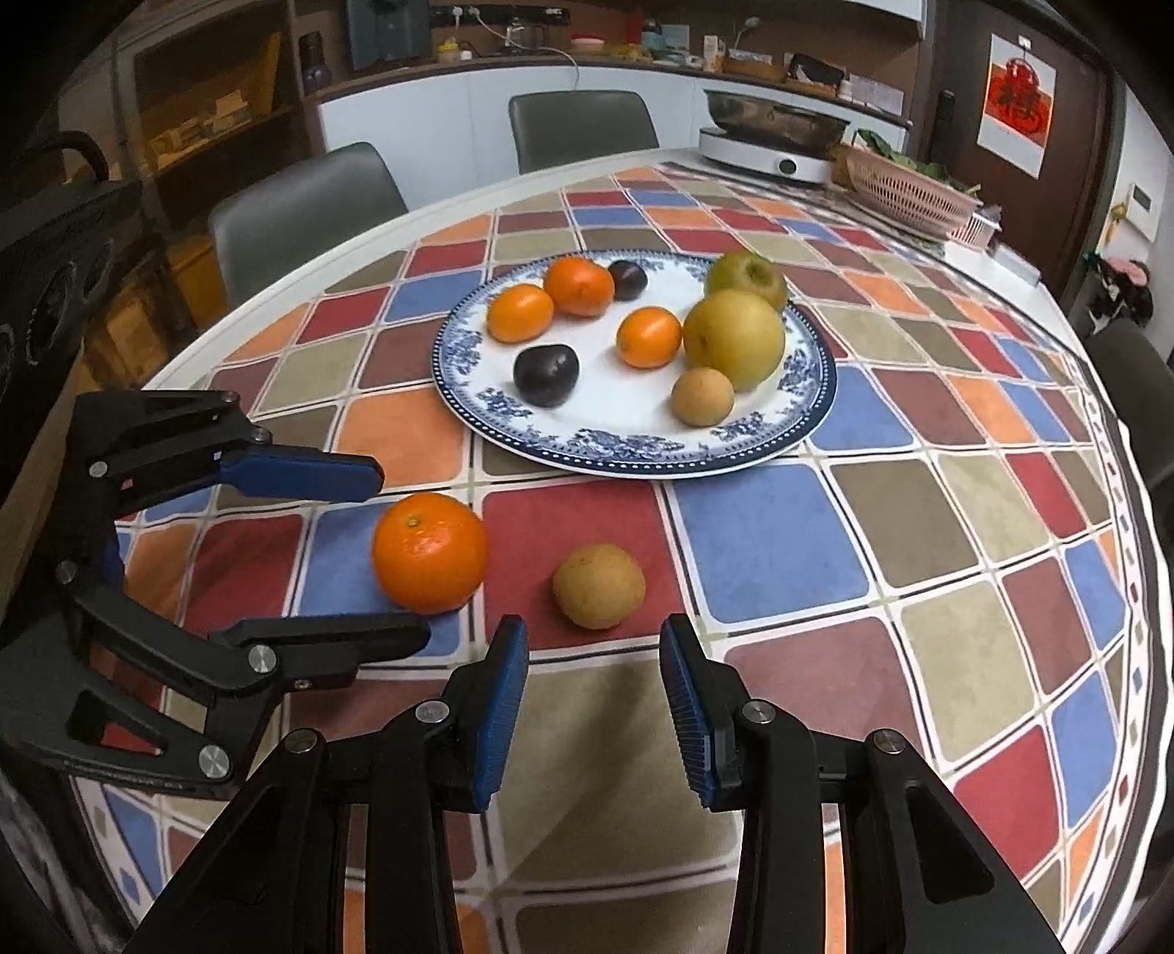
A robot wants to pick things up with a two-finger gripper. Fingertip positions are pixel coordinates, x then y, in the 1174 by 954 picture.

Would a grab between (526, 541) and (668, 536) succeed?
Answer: No

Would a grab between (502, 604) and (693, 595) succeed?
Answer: Yes

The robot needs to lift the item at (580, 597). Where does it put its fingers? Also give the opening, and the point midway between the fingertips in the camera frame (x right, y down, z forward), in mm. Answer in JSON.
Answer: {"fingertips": [[521, 599], [674, 598]], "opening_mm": 50, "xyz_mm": [1, 31, 144]}

